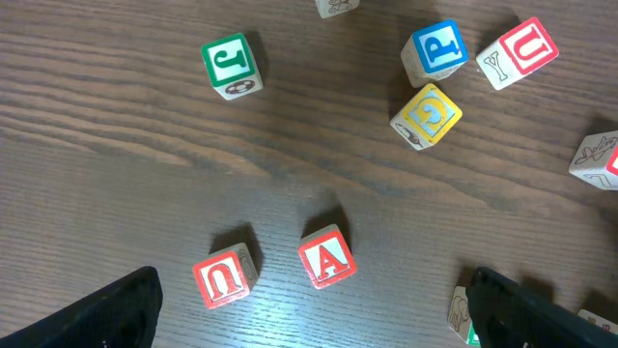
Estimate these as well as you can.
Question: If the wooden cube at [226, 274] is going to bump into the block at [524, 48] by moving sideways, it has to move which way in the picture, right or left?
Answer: right

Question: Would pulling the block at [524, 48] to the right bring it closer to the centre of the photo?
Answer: no

